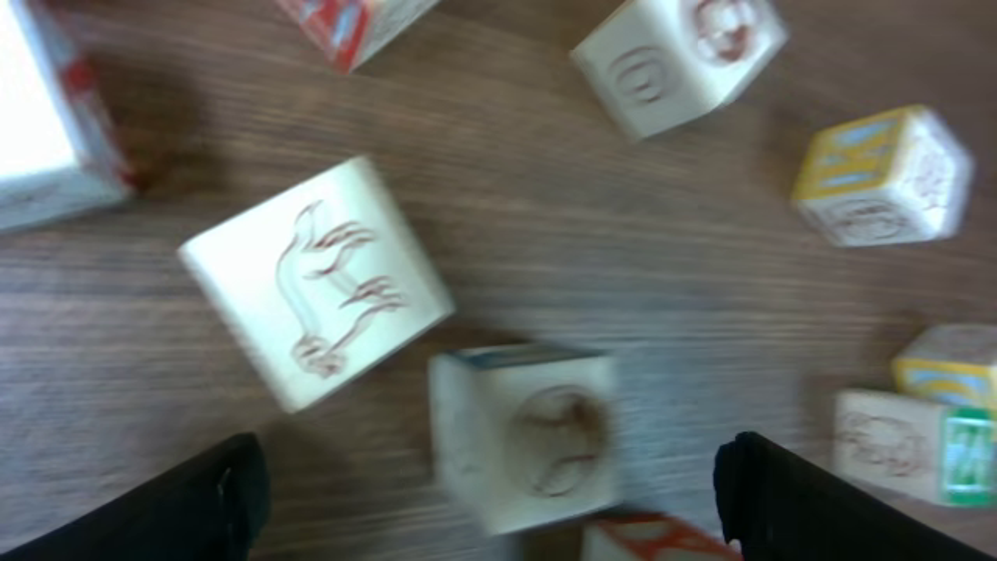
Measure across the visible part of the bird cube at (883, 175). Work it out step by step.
Actual size ≈ 4.2 cm
Edges: (878, 115), (889, 244)
Size in pixels = √((889 - 878)² + (244 - 115)²) = 129 px
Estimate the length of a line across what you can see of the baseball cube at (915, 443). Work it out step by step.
Actual size ≈ 3.0 cm
Edges: (908, 492), (923, 400)
Size in pixels = √((923 - 908)² + (492 - 400)²) = 93 px
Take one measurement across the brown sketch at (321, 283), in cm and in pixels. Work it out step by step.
Actual size ≈ 1.8 cm
Edges: (286, 249), (367, 328)
Size in pixels = √((367 - 286)² + (328 - 249)²) = 113 px
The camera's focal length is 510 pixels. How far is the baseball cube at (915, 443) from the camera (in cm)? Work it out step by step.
Depth = focal length · actual size / size in pixels = 510 · 3.0 / 93 = 16.5 cm
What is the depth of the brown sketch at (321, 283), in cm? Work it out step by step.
Depth = focal length · actual size / size in pixels = 510 · 1.8 / 113 = 8.1 cm
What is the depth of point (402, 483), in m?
0.117
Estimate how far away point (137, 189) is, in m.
0.098
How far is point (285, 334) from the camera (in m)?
0.080
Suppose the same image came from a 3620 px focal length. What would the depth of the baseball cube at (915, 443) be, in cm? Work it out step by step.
Depth = focal length · actual size / size in pixels = 3620 · 3.0 / 93 = 116.8 cm
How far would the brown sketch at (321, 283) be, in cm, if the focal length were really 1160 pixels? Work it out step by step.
Depth = focal length · actual size / size in pixels = 1160 · 1.8 / 113 = 18.5 cm
